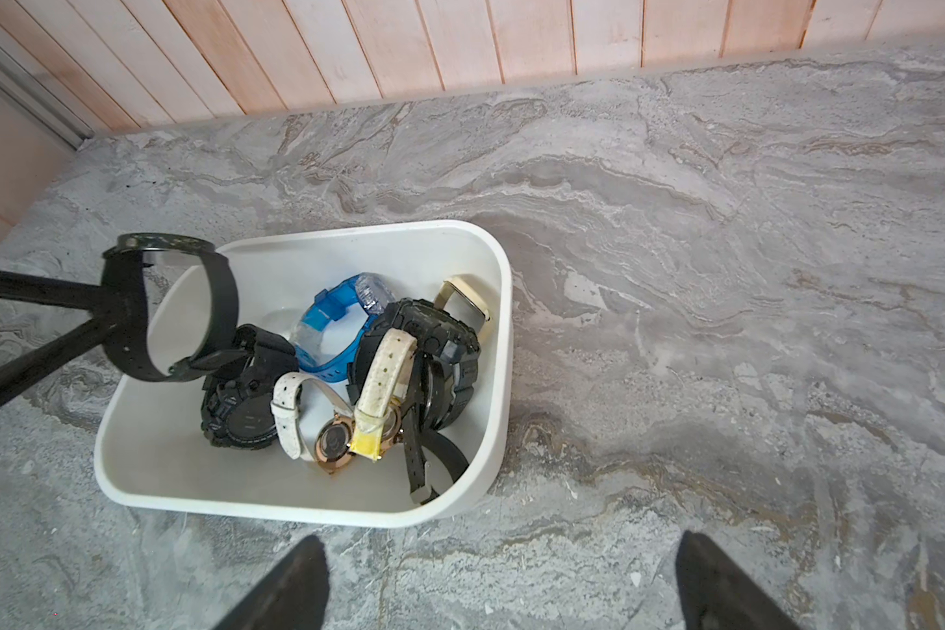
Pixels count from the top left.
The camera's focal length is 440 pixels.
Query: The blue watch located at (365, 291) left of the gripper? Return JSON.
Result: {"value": true}
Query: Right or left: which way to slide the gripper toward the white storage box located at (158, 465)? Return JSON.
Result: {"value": "left"}
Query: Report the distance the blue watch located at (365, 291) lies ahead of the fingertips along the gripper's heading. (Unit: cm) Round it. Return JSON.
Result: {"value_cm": 21}
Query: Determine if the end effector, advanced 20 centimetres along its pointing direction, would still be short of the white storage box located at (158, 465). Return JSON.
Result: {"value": false}
